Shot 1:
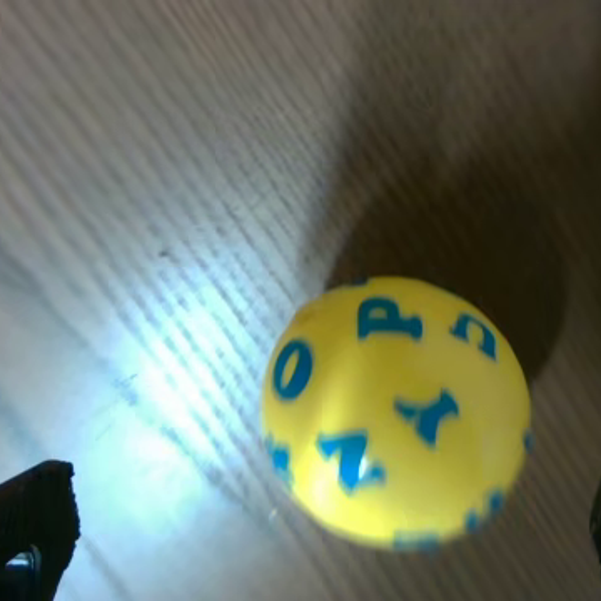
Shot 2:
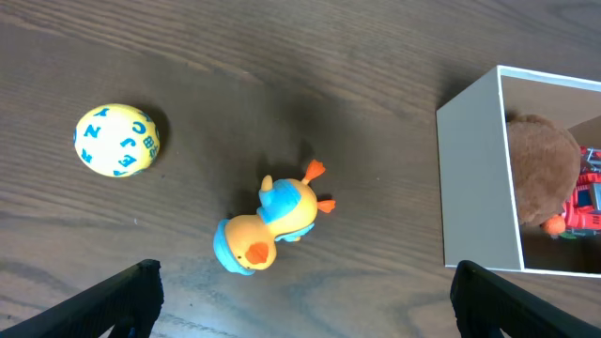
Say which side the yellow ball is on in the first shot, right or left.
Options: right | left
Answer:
right
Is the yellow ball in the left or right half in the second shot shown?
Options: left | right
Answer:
left
